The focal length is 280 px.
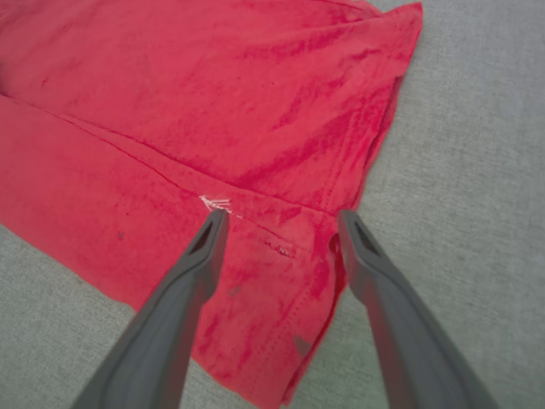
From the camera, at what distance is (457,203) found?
5.59 inches

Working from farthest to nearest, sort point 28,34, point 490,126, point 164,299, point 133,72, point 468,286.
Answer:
1. point 28,34
2. point 133,72
3. point 490,126
4. point 468,286
5. point 164,299

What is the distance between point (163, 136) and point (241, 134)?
0.052 metres

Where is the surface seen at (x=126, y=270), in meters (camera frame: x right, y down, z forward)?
(-0.082, 0.037, 0.156)

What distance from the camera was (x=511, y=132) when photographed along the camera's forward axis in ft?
0.500

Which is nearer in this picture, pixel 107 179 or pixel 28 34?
pixel 107 179

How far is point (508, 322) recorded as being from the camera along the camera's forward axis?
0.402 ft

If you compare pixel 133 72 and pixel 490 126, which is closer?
pixel 490 126

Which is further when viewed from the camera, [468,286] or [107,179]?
[107,179]

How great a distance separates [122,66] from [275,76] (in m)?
0.117

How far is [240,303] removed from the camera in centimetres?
13.8

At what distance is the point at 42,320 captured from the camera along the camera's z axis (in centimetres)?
15.6

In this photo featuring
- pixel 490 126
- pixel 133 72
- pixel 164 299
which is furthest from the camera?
pixel 133 72

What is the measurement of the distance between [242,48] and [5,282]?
21.4 cm

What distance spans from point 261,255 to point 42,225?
14.2cm

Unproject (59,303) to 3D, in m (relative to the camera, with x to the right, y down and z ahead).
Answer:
(-0.122, 0.057, 0.157)

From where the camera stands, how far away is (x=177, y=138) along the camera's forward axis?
177 mm

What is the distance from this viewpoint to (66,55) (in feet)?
0.715

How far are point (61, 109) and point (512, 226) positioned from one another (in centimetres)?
29.5

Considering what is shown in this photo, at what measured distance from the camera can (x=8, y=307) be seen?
0.162 metres

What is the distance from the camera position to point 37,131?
193 mm

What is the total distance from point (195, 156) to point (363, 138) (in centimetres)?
10.2

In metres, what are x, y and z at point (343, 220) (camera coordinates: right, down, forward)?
(0.026, 0.006, 0.100)
